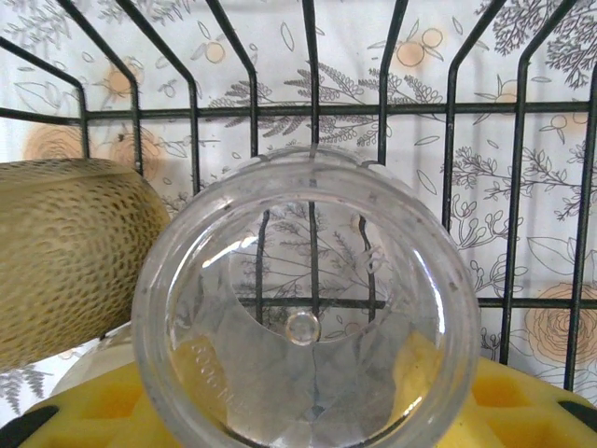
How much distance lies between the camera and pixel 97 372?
0.130m

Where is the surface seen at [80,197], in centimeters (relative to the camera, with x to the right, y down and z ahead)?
(-7.1, -0.8, 11.6)

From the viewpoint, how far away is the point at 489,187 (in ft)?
0.534

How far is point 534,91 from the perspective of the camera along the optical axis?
15.6 cm

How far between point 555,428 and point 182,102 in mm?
178

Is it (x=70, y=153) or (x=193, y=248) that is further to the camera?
(x=70, y=153)

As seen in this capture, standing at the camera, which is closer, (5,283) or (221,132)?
(5,283)

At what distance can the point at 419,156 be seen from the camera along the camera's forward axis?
0.165 meters

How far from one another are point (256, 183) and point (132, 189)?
9.4cm

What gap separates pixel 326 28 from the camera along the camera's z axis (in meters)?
0.163

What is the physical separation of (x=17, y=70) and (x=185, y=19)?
9.2 cm

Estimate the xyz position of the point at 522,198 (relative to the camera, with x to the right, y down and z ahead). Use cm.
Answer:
(9.9, -1.1, 16.2)

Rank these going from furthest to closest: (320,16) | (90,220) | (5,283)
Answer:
(320,16) → (90,220) → (5,283)

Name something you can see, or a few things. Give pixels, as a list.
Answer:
- clear glass [307,308]

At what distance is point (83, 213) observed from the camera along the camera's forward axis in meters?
0.114

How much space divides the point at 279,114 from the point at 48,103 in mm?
119

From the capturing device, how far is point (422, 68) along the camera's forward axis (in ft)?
0.526

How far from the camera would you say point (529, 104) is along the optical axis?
133 mm
